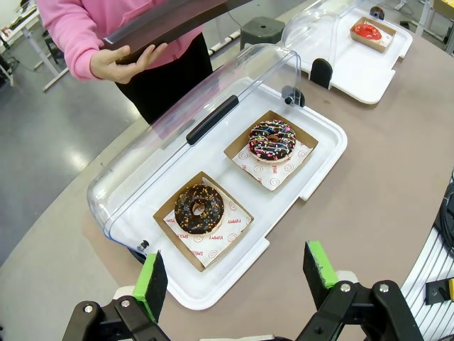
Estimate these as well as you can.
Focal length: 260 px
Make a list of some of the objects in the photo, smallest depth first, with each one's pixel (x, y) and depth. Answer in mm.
clear plastic lid: [134, 171], 329 mm
white tray: [194, 289], 414 mm
chocolate donut: [206, 197], 462 mm
chocolate donut: [274, 141], 489 mm
clear plastic lid: [313, 30], 504 mm
brown cardboard box: [234, 148], 509 mm
white tray: [364, 73], 583 mm
brown cardboard box: [373, 45], 612 mm
red donut: [367, 31], 623 mm
gray plastic stool: [260, 30], 1537 mm

